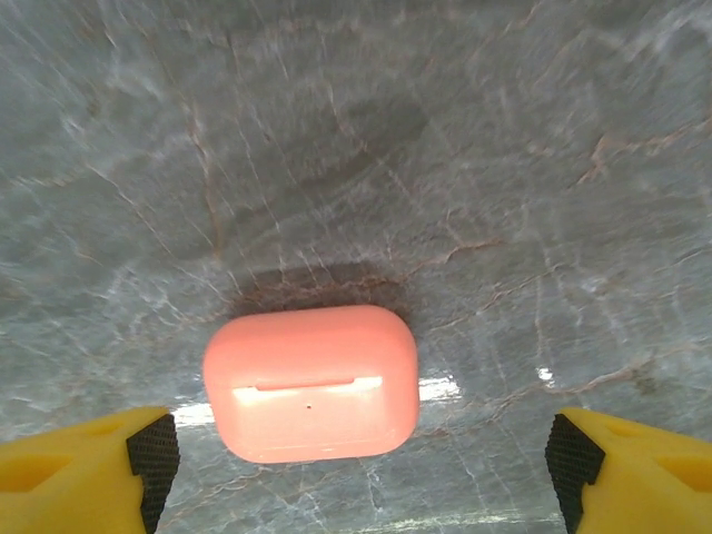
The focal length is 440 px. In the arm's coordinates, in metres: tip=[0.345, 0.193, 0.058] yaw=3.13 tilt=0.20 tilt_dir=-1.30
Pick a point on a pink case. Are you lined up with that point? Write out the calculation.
Pink case: pixel (313, 382)
Where the gripper would land: (366, 376)
Error right in the image ≈ -0.014 m
Error up in the image ≈ -0.002 m
Image right, in the arm's axes = (cos(yaw), sin(yaw)) = (cos(3.13), sin(3.13)) = (-1.000, 0.012)
Image up, in the arm's axes = (-sin(yaw), cos(yaw)) = (-0.012, -1.000)
Move = error right * image right + error up * image up = -0.014 * (-1.000, 0.012) + (-0.002) * (-0.012, -1.000) = (0.014, 0.002) m
Target = tip + move = (0.345, 0.193) + (0.014, 0.002) = (0.359, 0.195) m
Length of the move = sqrt(0.014^2 + 0.002^2) = 0.014 m
Lined up (within 0.02 m)? 0.014 < 0.02, so yes
